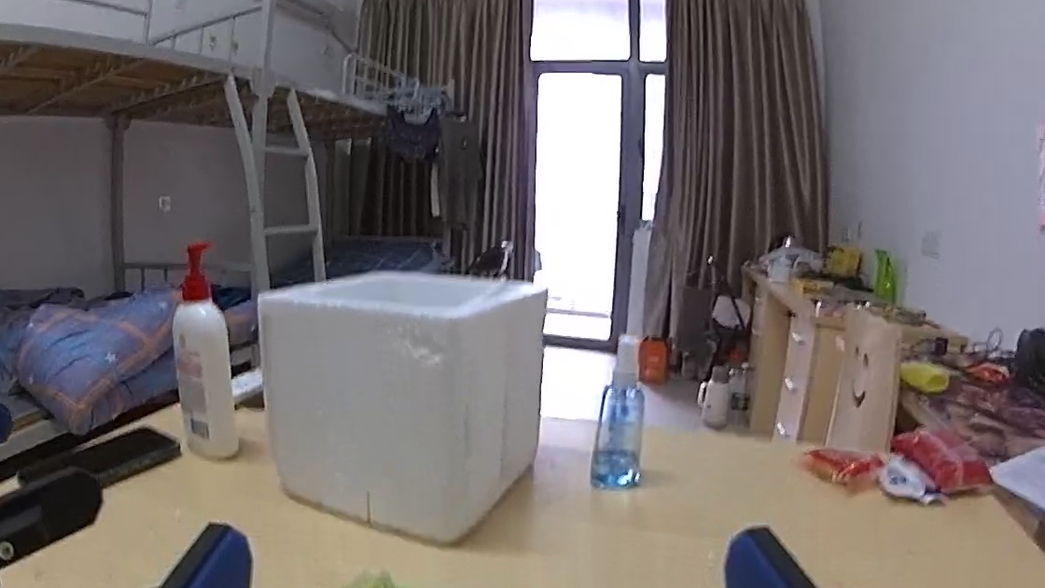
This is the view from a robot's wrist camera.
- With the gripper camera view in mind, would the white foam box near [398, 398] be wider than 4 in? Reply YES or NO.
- YES
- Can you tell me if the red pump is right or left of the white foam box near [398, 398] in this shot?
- Left
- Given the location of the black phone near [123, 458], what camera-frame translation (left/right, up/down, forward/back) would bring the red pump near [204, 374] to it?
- 3.2 in left, 3.0 in down, 0.9 in back
